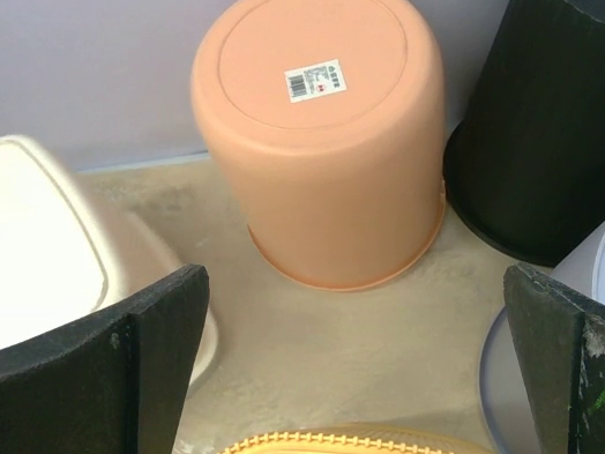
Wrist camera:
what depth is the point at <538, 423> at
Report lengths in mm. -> 118mm
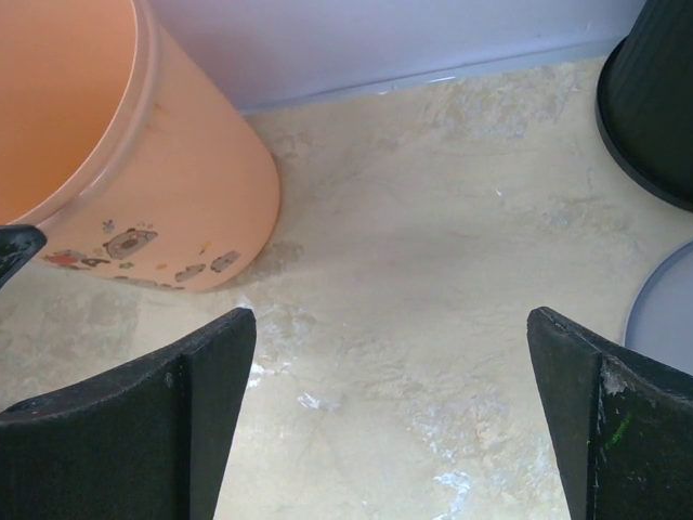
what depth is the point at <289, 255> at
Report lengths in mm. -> 528mm
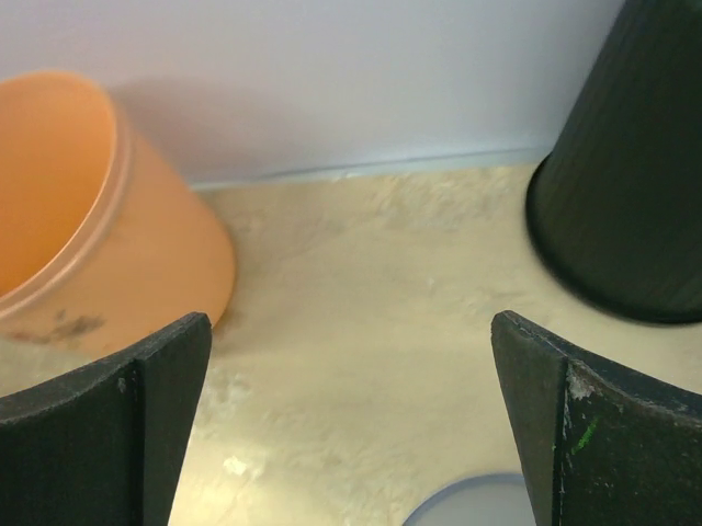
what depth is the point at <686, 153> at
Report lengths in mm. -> 298mm
